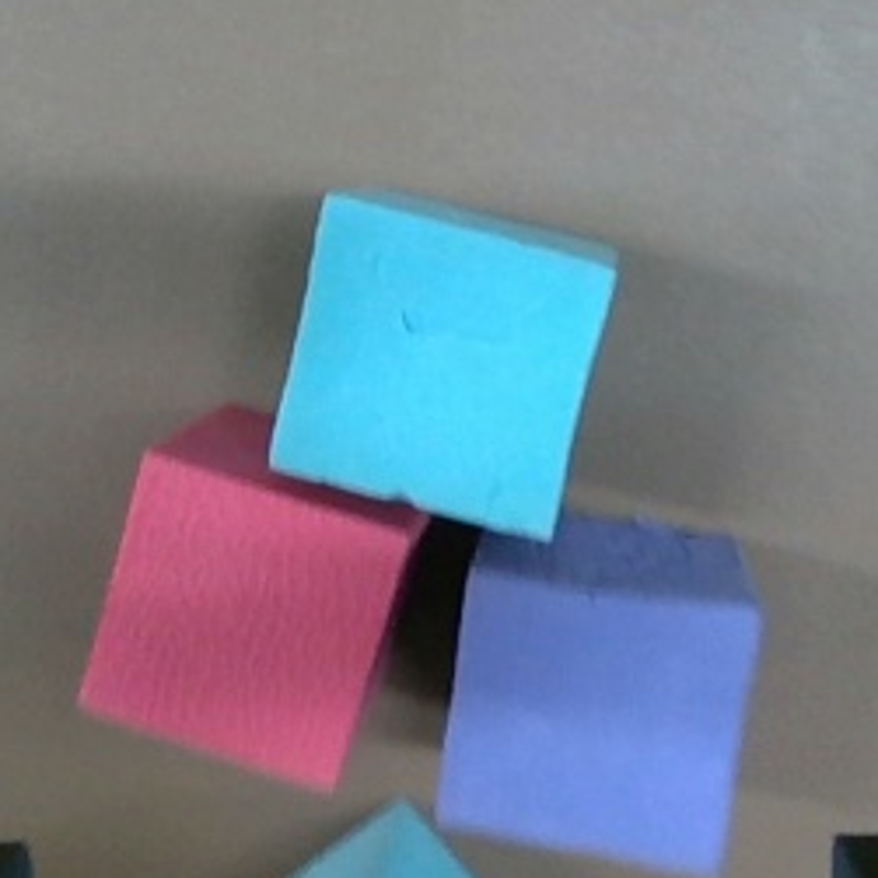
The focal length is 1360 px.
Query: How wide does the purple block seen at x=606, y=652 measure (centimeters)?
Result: It's about 6.0 cm across.
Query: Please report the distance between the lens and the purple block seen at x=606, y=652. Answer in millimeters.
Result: I'd estimate 284 mm.
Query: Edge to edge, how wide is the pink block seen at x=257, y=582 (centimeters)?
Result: Close to 5.9 cm.
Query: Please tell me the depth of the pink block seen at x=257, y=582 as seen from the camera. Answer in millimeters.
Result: 284 mm, roughly.
